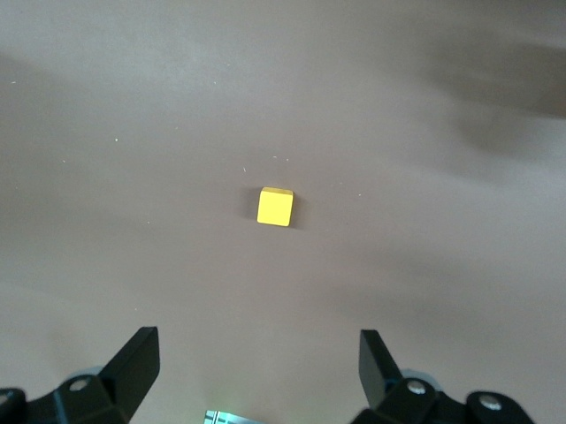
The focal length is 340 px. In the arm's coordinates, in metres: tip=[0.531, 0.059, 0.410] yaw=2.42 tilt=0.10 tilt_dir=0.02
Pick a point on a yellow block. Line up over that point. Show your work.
Yellow block: pixel (276, 200)
Going straight down, the gripper lands at: (293, 204)
Gap right in the image ≈ -0.025 m
Gap up in the image ≈ 0.012 m
Image right, in the arm's axes = (cos(yaw), sin(yaw)) = (cos(2.42), sin(2.42)) = (-0.751, 0.661)
Image up, in the arm's axes = (-sin(yaw), cos(yaw)) = (-0.661, -0.751)
Move = gap right × image right + gap up × image up = -0.025 × (-0.751, 0.661) + 0.012 × (-0.661, -0.751) = (0.011, -0.026) m
New position = tip + move = (0.531, 0.059) + (0.011, -0.026) = (0.542, 0.033) m
Length of the move = √(0.011² + (-0.026)²) = 0.028 m
Lined up already (within 0.02 m)? 0.028 ≥ 0.02, so no
